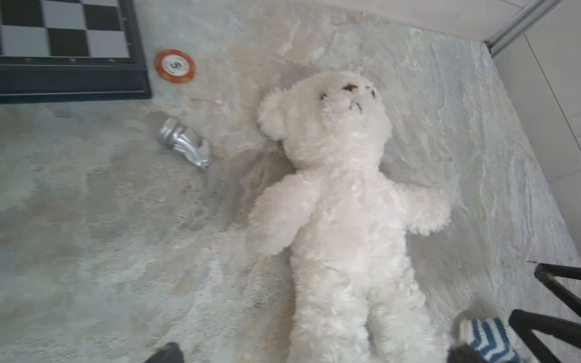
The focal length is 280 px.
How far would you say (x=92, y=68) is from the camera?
26.0cm

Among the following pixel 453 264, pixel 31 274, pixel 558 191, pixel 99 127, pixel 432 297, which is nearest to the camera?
pixel 31 274

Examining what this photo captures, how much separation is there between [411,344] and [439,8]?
1.853ft

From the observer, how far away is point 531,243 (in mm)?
423

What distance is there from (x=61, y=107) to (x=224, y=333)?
24.3 centimetres

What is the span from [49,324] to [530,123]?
82.2 cm

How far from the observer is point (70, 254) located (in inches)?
9.29

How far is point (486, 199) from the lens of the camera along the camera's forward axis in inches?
16.65

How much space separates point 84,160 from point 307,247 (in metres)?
0.211

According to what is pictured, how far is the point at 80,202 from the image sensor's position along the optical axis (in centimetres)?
25.1

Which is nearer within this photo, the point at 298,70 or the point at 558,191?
the point at 298,70

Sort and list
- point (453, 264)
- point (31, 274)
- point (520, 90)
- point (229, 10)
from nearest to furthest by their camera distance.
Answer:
point (31, 274) < point (453, 264) < point (229, 10) < point (520, 90)

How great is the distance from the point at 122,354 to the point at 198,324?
56 millimetres

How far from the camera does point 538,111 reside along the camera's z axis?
561 mm

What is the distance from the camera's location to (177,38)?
0.342m

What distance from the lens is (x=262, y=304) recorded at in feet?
0.868

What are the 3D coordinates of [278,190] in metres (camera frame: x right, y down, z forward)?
(-0.009, 0.008, 0.242)

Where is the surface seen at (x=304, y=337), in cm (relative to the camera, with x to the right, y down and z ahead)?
(1.1, 11.2, 20.5)

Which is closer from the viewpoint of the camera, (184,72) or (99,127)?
(99,127)

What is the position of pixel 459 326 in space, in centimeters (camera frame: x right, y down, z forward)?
(20.8, 16.7, 31.4)

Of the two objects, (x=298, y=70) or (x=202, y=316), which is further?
(x=298, y=70)

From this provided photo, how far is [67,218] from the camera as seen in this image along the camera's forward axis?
24.4 centimetres

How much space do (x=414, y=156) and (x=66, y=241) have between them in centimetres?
40.9
